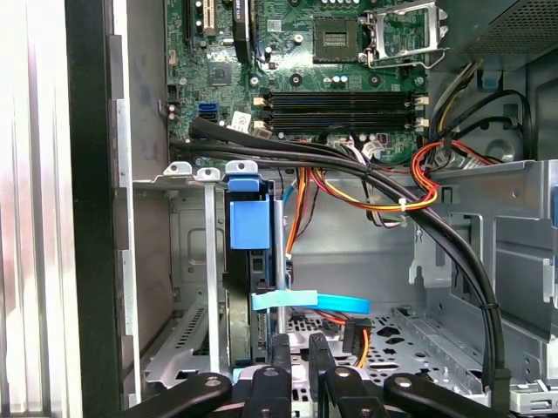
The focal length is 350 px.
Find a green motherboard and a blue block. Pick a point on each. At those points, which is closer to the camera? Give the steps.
Green motherboard: at (206, 73), depth ~ 31.9 cm
Blue block: at (250, 217), depth ~ 18.7 cm
Comparison: 18.7 < 31.9
Answer: blue block
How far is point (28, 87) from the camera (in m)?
0.332
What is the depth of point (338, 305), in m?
0.185
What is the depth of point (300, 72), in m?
0.323
